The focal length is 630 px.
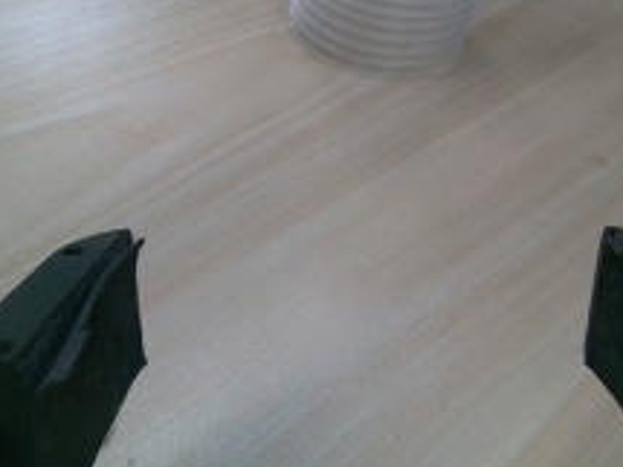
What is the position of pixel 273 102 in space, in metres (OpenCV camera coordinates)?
(-0.013, -0.043, 0.209)

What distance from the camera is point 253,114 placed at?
204 mm

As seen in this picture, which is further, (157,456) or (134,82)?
(134,82)

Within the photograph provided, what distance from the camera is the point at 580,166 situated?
0.212 metres

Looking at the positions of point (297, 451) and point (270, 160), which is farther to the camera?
point (270, 160)

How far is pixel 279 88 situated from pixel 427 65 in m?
0.055

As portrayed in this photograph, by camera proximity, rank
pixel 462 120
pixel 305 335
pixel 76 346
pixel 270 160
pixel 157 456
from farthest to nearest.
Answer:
pixel 462 120
pixel 270 160
pixel 305 335
pixel 157 456
pixel 76 346

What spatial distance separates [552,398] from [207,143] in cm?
12.0

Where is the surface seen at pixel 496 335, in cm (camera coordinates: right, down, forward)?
(4.9, 2.7, 16.7)

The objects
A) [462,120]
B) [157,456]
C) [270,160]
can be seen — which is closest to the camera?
[157,456]

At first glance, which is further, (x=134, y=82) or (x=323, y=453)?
(x=134, y=82)

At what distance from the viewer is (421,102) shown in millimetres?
220

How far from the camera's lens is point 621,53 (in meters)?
0.257

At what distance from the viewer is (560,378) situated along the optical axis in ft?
0.531

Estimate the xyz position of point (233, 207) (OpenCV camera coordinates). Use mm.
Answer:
(-22, -7, 179)

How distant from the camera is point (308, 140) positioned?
0.656 ft

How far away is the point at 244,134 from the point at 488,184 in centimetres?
7.9

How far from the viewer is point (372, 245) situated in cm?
17.9

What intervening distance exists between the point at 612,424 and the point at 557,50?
156 mm

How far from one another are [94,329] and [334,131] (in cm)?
13.6

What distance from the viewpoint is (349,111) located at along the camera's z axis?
21.2 cm

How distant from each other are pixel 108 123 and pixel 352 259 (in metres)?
0.086

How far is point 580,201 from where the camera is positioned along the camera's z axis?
202 mm
